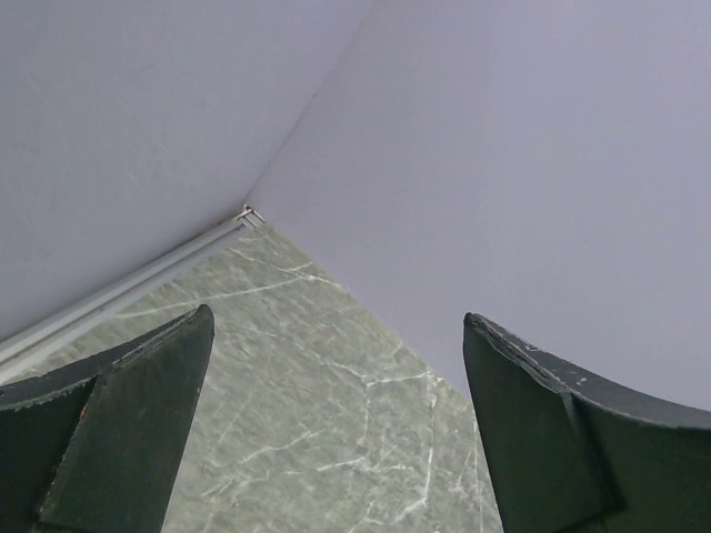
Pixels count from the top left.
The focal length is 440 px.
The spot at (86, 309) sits 0.504 m from the camera.
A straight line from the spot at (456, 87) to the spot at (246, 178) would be 0.361 m long.
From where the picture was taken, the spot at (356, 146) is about 0.718 m away.
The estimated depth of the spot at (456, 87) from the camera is 0.631 m.
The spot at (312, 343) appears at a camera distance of 0.680 m.
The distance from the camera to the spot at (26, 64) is 0.252 m.
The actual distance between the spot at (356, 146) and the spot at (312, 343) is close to 0.329 m.
